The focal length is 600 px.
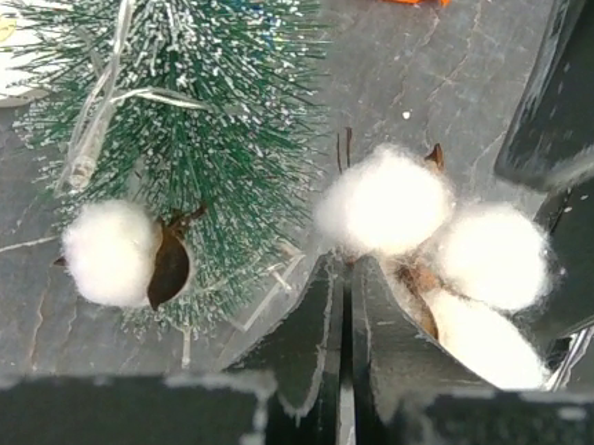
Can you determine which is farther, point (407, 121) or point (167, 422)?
point (407, 121)

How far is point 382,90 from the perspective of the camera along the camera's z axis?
0.523 meters

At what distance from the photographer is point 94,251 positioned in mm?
199

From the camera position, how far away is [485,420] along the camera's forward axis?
3.1cm

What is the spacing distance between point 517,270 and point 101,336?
0.361 metres

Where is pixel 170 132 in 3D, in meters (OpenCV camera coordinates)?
(-0.041, -0.030, 0.200)

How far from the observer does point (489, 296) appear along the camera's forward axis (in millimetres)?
154

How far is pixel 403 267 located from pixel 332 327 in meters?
0.056

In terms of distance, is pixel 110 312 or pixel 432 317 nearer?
pixel 432 317

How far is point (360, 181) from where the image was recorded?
0.144 metres

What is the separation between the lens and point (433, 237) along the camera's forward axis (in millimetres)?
152

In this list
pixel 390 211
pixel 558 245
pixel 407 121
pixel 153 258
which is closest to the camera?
pixel 390 211

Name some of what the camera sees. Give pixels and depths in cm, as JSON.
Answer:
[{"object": "cotton boll", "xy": [433, 241], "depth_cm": 15.2}, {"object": "tree", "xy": [177, 66], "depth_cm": 17.0}]

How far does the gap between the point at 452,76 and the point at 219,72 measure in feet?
1.348

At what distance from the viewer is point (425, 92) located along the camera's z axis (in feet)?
1.738

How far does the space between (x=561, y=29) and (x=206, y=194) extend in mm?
148

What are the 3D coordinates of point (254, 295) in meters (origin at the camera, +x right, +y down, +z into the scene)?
(-0.031, 0.056, 0.471)

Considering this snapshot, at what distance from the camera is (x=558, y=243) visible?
6.87 inches
